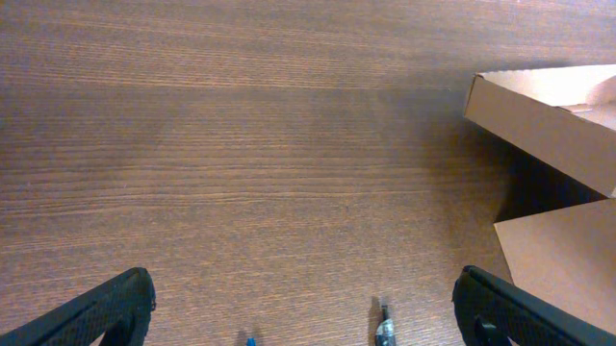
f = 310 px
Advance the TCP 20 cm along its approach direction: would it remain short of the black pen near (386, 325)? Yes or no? no
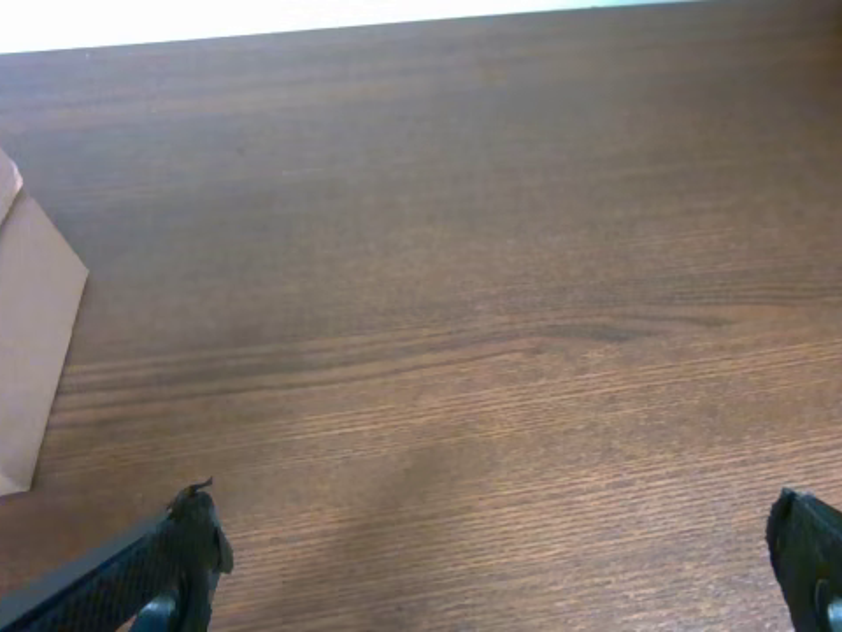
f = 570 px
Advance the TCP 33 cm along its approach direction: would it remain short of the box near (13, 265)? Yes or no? no
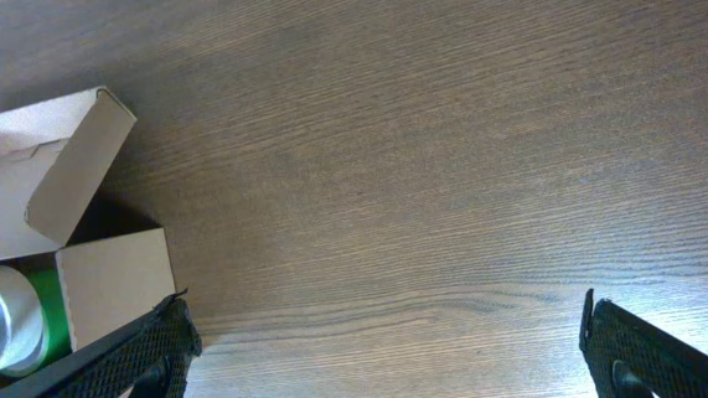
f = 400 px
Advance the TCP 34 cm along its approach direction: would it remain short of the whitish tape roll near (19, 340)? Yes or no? no
